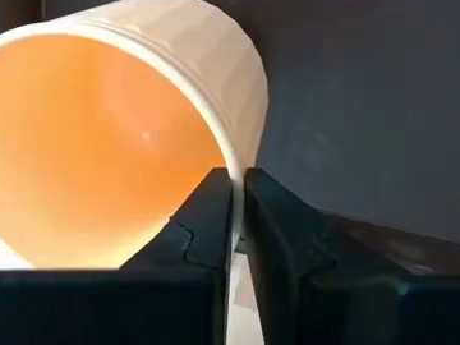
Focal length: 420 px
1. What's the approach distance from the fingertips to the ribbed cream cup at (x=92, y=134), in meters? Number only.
0.063
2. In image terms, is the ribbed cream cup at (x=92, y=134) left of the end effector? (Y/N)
Y.
